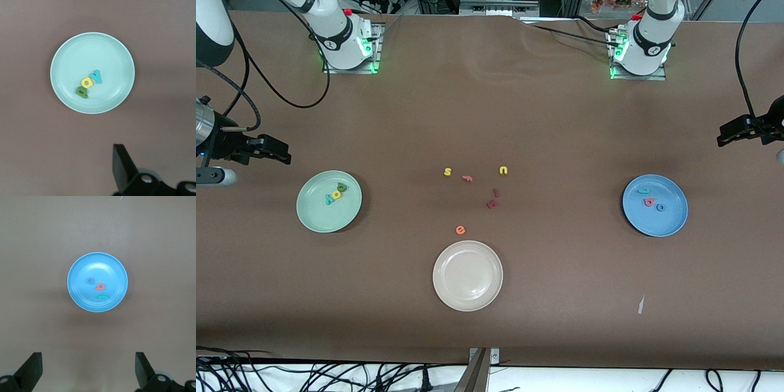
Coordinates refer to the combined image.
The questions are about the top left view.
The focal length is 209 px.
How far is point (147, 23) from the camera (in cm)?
48.1
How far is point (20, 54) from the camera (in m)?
0.521
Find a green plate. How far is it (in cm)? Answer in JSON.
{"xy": [77, 53], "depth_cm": 50.5}
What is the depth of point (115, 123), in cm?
54.4
